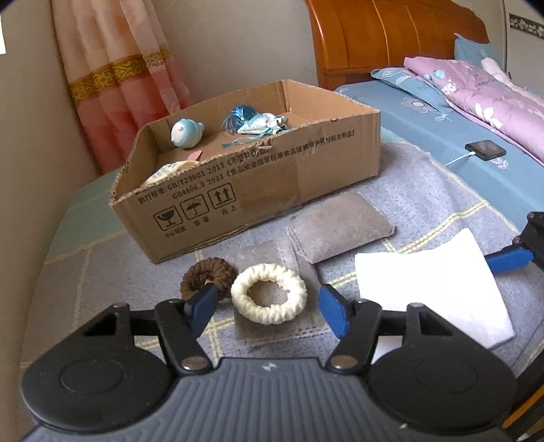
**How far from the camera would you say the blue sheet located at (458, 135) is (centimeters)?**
54 cm

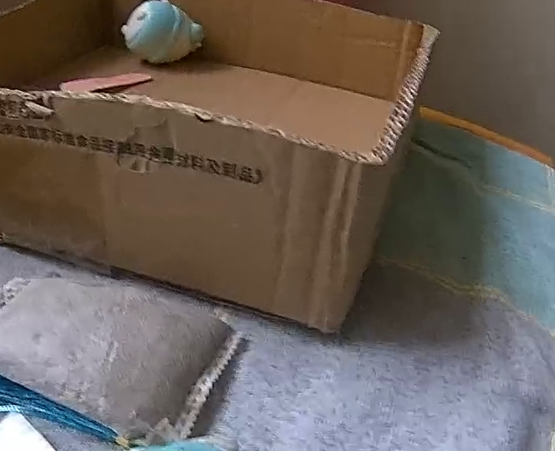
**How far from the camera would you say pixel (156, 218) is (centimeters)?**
22 cm

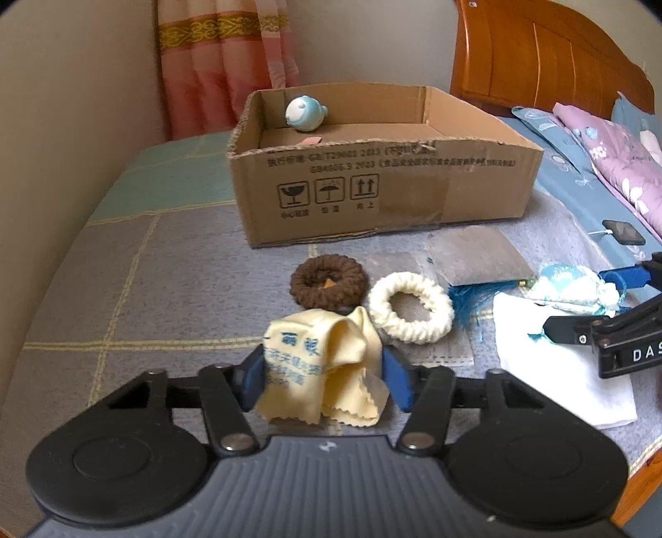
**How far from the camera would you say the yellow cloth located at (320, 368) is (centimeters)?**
12 cm

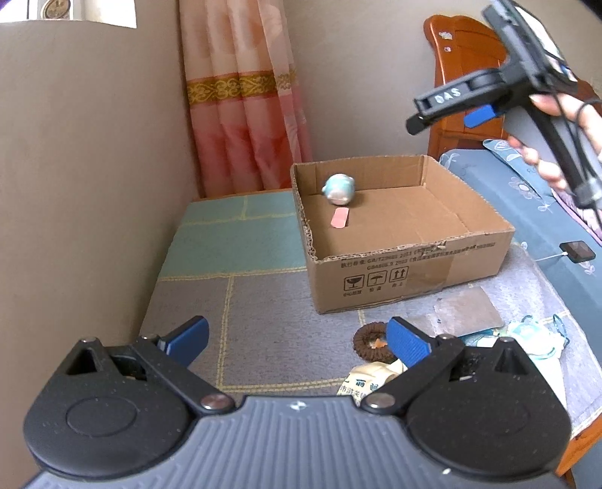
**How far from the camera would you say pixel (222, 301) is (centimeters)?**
32 cm

